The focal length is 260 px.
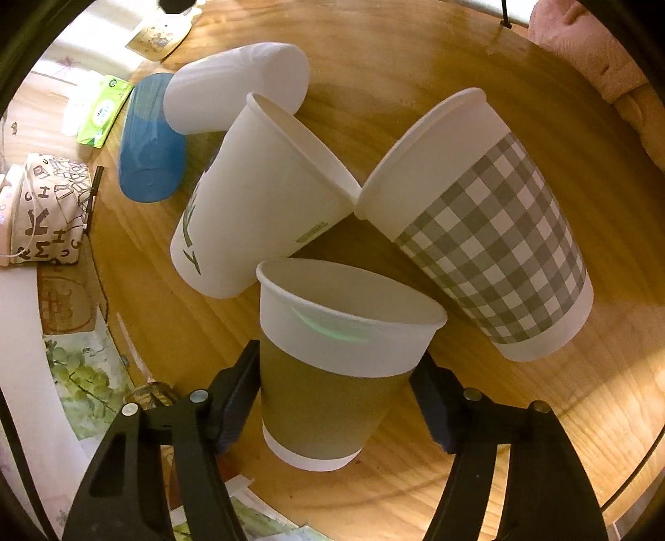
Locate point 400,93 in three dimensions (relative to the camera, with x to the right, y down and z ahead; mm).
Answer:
(41, -111, 120)

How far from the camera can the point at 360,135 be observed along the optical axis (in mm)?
129

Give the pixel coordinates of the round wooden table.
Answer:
(416, 63)

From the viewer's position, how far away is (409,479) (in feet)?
0.404

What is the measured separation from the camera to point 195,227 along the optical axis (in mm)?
95

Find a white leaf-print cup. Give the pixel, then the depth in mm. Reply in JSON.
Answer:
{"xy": [258, 200], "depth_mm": 80}

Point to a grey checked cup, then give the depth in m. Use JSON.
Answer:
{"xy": [491, 233], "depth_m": 0.057}

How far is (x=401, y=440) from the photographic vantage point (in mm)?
125

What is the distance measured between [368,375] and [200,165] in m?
0.193

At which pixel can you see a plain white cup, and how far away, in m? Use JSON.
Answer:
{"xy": [241, 88], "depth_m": 0.099}

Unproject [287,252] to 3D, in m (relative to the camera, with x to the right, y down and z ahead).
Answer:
(-0.018, -0.010, 0.102)

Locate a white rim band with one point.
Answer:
[333,366]

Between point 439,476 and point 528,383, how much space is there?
8.1cm

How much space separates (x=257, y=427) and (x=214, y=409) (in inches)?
4.53

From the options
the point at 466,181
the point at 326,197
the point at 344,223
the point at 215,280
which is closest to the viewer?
the point at 466,181

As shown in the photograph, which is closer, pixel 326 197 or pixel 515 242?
pixel 515 242

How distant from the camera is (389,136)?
12.4cm

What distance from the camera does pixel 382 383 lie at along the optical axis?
0.075 m

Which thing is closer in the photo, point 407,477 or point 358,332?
point 358,332

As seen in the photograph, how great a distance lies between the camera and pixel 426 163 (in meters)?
0.057

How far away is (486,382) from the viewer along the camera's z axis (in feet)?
0.362

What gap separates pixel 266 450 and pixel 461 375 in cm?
14.7
